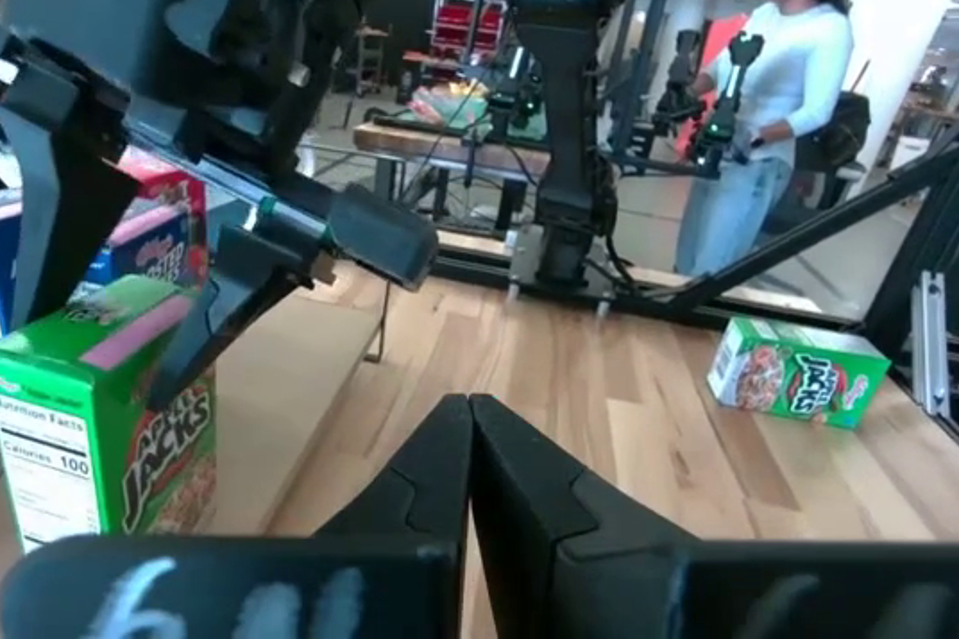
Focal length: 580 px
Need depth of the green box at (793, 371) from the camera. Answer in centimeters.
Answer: 50
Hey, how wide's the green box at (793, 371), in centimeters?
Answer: 8
